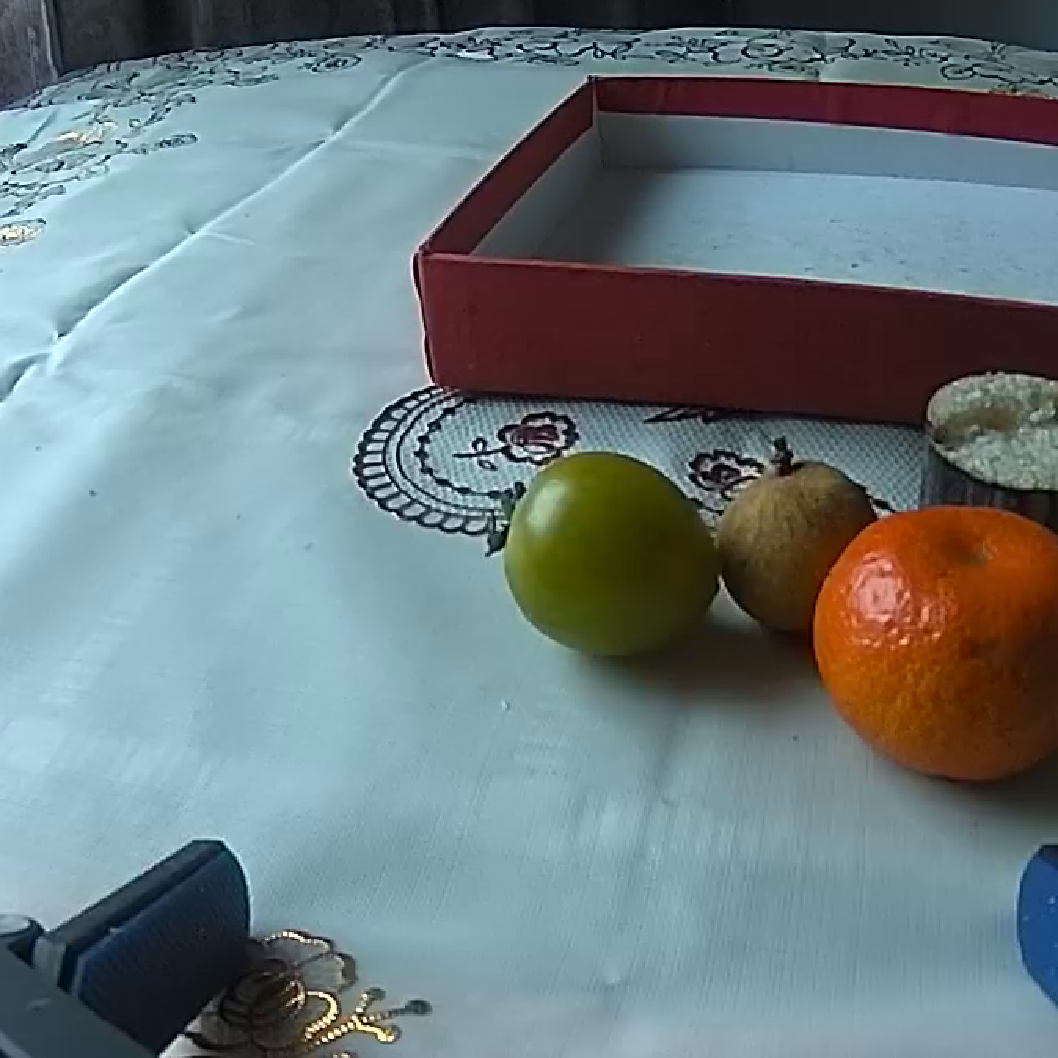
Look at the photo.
### From the viewpoint of someone looking back toward the camera, is the green fruit near 611,567 left of the small orange near 961,623?
no

### To switch this shot from landscape to portrait, suppose you rotate it a quarter turn to the left, counterclockwise. Would the small orange near 961,623 then sit below or above the brown fruit near 787,525?
above

### If the brown fruit near 787,525 were packed so it is in the same image column as the green fruit near 611,567, would that mean pushing it right?
no

